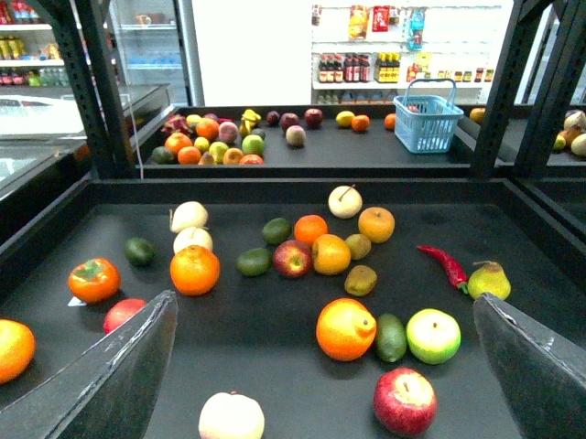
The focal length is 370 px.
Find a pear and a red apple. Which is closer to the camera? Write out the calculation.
Pear: pixel (490, 280), depth ≈ 68.2 cm
Red apple: pixel (405, 401), depth ≈ 46.6 cm
Depths: 46.6 < 68.2
Answer: red apple
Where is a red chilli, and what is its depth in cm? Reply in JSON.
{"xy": [452, 270], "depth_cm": 75.4}
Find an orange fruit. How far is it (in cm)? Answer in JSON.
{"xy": [346, 328], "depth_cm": 55.4}
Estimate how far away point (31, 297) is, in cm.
72.6
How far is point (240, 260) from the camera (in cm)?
76.5
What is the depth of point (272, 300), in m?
0.708
